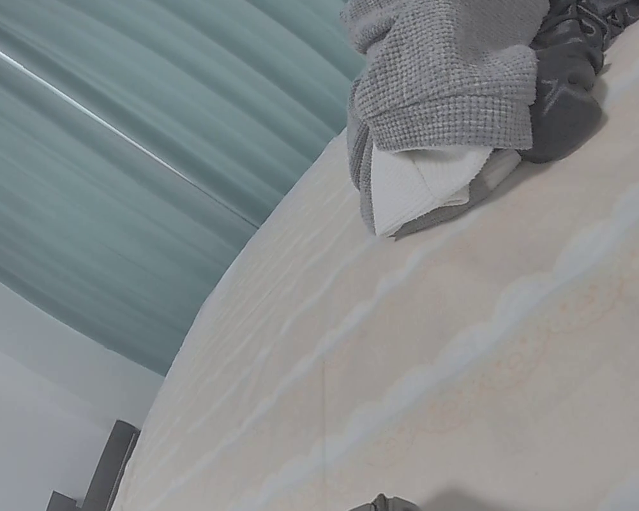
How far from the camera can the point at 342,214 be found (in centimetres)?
37.7

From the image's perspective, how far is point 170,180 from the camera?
62.89 inches

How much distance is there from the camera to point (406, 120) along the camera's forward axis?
0.504ft

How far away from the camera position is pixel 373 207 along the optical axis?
0.719 ft

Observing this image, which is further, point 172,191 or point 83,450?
point 83,450

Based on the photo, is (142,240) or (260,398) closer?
(260,398)

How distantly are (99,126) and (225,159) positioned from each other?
663mm

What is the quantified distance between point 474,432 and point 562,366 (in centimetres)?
3.4

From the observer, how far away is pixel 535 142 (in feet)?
0.443

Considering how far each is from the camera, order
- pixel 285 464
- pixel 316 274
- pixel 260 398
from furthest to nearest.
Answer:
pixel 316 274, pixel 260 398, pixel 285 464

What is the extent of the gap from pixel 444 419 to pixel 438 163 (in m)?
0.123

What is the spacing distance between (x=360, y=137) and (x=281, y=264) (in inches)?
10.42

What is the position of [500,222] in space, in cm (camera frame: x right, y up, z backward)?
(8.2, 1.8, -14.1)

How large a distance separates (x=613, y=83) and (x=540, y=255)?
0.401ft

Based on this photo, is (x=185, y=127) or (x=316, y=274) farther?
(x=185, y=127)

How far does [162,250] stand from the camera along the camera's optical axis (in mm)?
1819

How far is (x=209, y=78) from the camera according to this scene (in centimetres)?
134.3

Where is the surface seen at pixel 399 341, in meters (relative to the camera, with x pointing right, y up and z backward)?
(0.037, -0.040, -0.148)

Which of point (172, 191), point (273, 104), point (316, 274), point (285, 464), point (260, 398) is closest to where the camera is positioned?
point (285, 464)

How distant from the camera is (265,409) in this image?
0.756 ft

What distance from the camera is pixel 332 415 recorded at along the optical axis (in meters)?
0.155

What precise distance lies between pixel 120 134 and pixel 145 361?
1669 mm

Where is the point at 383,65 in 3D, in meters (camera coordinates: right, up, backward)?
(0.028, 0.093, -0.153)
